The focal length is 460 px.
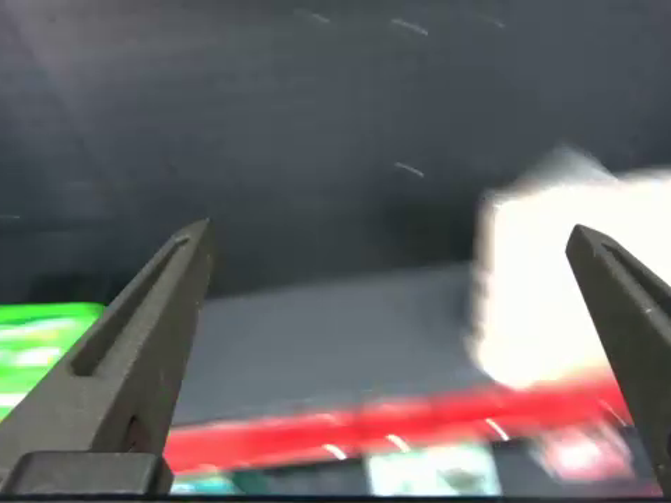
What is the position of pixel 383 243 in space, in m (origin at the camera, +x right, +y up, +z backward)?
(0.054, 0.008, -0.520)

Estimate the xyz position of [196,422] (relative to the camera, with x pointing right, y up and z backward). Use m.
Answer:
(-0.116, -0.143, -0.391)

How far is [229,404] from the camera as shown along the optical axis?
400 mm

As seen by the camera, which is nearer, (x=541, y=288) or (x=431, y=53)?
(x=541, y=288)

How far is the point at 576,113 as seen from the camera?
0.550 m

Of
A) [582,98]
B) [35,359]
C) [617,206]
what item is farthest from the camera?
[582,98]

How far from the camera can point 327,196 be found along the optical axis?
1.933 feet

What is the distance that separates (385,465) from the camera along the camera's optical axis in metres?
0.672

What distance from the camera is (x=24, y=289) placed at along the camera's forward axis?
0.541m

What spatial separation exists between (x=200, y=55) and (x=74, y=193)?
246 mm

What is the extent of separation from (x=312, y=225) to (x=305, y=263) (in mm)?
60

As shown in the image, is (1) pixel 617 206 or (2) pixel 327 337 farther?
(2) pixel 327 337

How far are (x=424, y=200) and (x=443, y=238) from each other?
0.068 m

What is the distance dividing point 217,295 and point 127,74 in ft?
0.808

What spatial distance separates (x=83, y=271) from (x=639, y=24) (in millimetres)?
681

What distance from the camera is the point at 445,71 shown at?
51.0cm

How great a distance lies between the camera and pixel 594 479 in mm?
695

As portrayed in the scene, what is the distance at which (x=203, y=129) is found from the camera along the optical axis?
0.535 metres

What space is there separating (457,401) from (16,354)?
1.104 ft

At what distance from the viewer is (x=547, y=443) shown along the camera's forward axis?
71.0cm

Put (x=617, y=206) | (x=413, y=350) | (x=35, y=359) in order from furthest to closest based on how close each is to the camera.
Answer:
(x=413, y=350) → (x=35, y=359) → (x=617, y=206)

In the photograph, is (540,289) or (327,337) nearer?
(540,289)

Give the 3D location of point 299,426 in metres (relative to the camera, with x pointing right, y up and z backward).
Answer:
(-0.029, -0.145, -0.382)
